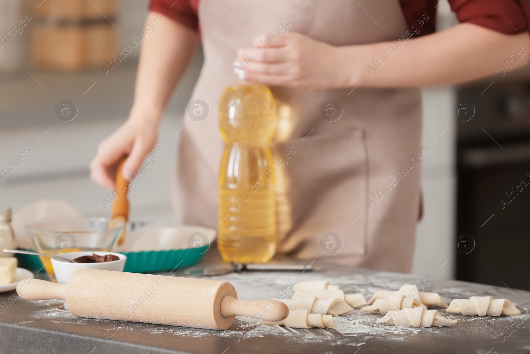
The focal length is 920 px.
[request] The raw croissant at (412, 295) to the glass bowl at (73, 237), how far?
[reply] 0.51 metres.
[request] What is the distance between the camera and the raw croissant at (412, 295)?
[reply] 1.25 metres.
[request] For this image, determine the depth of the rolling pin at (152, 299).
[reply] 1.16 metres.
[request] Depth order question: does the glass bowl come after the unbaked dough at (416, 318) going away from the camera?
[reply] Yes.
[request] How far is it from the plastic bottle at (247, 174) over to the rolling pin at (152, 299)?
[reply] 0.42 metres.
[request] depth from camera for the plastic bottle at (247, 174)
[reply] 1.54 metres.
